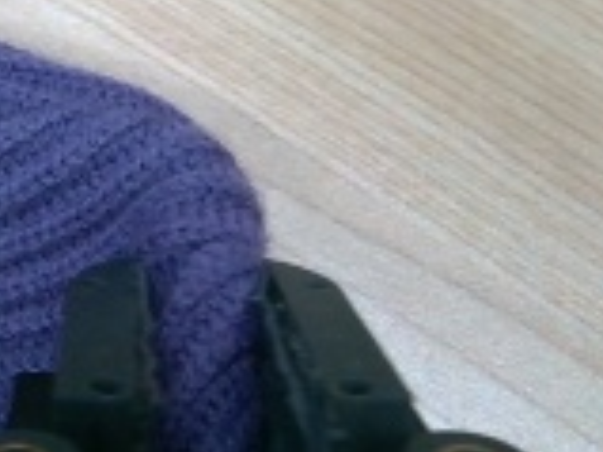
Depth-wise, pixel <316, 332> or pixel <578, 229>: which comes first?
It looks like pixel <316, 332> is nearer.
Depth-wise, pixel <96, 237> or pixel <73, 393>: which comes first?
It looks like pixel <73, 393> is nearer.
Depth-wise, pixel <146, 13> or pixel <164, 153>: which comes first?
It looks like pixel <164, 153> is nearer.
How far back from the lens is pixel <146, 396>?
74 millimeters from the camera.
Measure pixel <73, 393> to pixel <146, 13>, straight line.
81 millimeters
